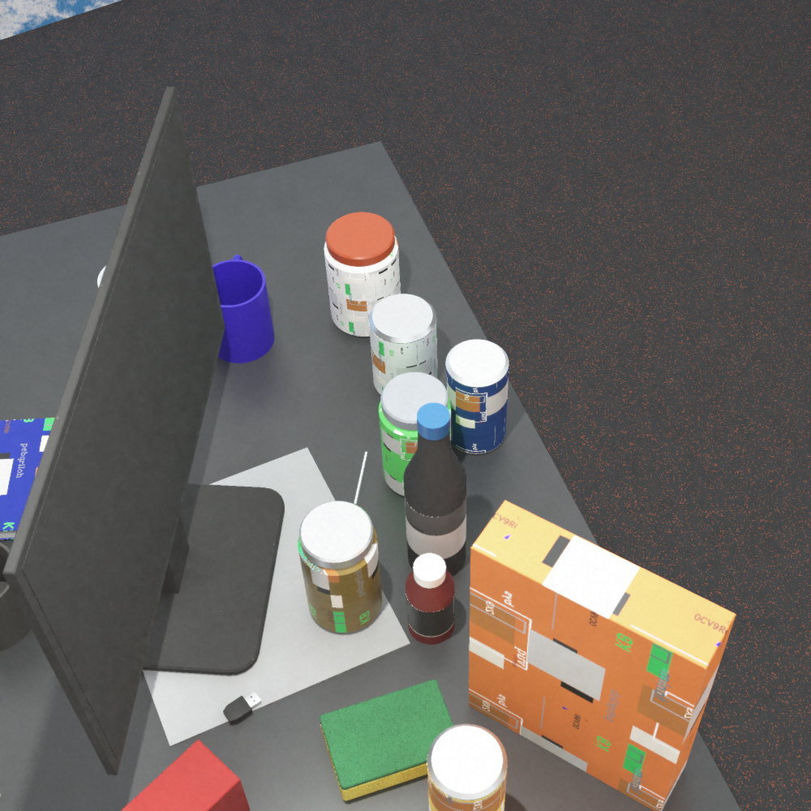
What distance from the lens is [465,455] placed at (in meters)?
1.386

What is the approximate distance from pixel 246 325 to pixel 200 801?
22.15 inches

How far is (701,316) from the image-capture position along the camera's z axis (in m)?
2.792

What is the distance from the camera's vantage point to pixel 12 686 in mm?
1224

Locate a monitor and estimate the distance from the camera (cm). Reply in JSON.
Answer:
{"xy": [139, 474], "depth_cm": 107.8}

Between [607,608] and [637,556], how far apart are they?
1489mm

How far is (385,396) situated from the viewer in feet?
4.172

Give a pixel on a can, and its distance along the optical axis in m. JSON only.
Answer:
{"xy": [477, 395], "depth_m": 1.304}

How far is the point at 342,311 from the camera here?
1474 mm

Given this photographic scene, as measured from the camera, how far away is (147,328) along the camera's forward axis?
108.2cm

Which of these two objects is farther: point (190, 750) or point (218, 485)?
point (218, 485)

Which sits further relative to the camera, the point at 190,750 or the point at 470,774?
the point at 190,750

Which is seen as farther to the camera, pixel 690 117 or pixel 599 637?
pixel 690 117

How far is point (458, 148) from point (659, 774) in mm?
2330

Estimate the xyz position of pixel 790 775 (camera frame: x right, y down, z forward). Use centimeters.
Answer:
(64.7, 62.2, 211.7)

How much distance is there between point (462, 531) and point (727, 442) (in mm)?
1456

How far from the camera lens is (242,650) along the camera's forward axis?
122.7 cm

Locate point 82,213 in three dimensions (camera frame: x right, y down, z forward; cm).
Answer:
(-78.9, -46.8, 307.6)

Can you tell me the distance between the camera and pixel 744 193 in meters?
3.045
